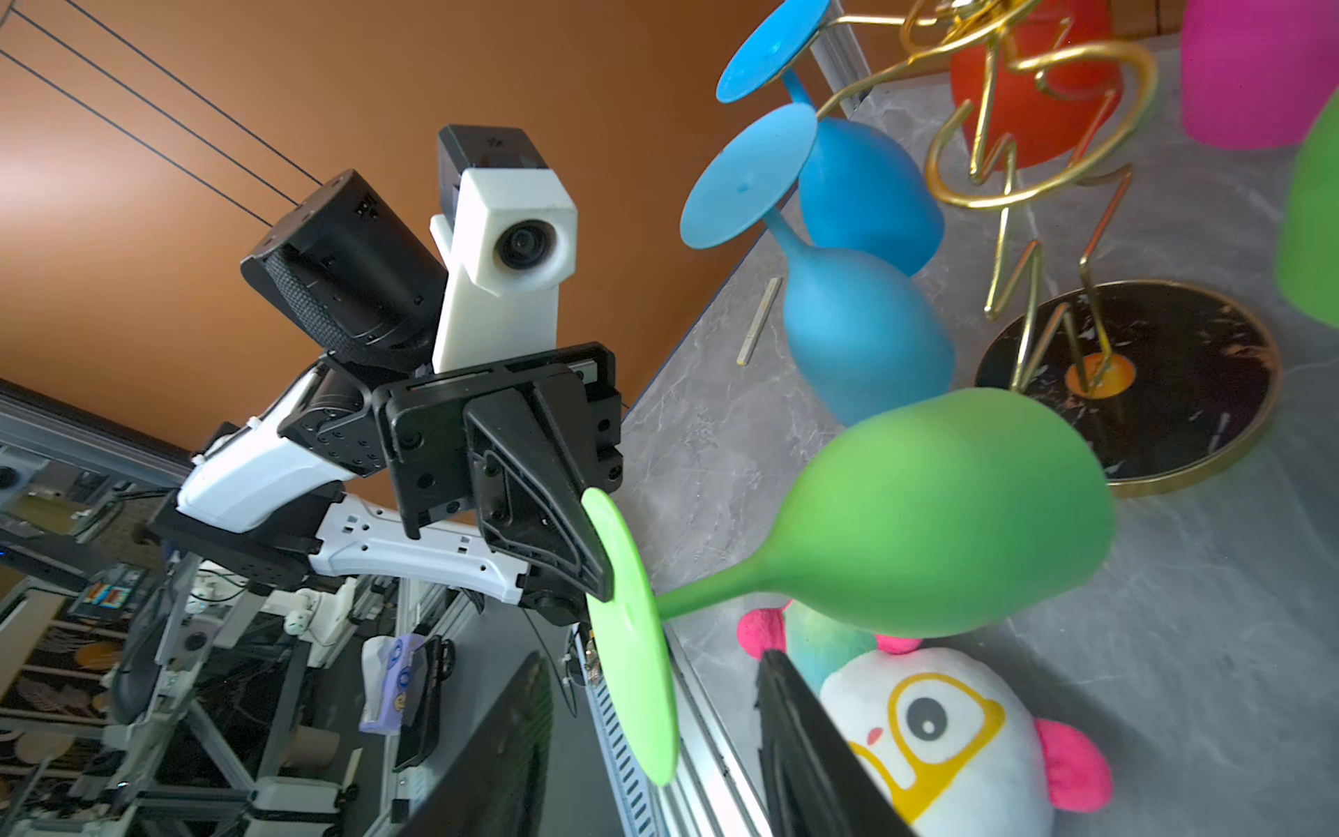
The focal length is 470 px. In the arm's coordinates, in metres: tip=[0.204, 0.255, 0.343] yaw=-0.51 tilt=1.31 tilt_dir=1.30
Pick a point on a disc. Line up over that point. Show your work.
Disc: at (625, 620)
Going straight down, the gripper lands at: (997, 789)
Error right in the picture ≈ -0.027 m
Error up in the picture ≈ 0.022 m
Picture right, in the arm's axes = (cos(yaw), sin(yaw)) = (cos(-0.51), sin(-0.51)) = (0.873, -0.488)
Picture up, in the arm's axes = (-sin(yaw), cos(yaw)) = (0.488, 0.873)
Move = error right × picture right + error up × picture up = -0.027 × (0.873, -0.488) + 0.022 × (0.488, 0.873) = (-0.013, 0.032) m
Target = tip + move = (0.204, 0.255) + (-0.013, 0.032) = (0.191, 0.287) m
Distance to move = √((-0.013)² + 0.032²) = 0.035 m
Lined up before moving (within 0.02 m)? 0.035 ≥ 0.02, so no
